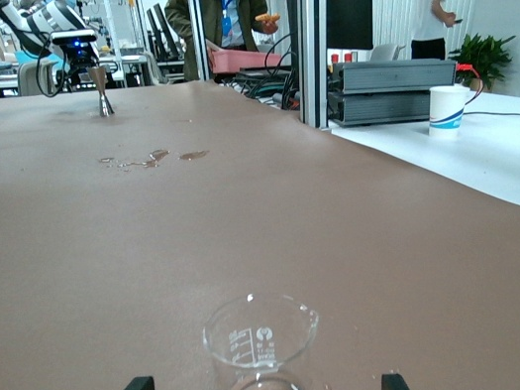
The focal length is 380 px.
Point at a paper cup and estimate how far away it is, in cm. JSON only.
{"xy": [448, 99], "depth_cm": 67.6}
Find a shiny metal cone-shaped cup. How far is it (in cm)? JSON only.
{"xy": [98, 71], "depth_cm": 93.3}
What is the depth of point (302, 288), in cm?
28.7
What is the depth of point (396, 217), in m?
0.389
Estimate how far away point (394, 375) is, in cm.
14.3
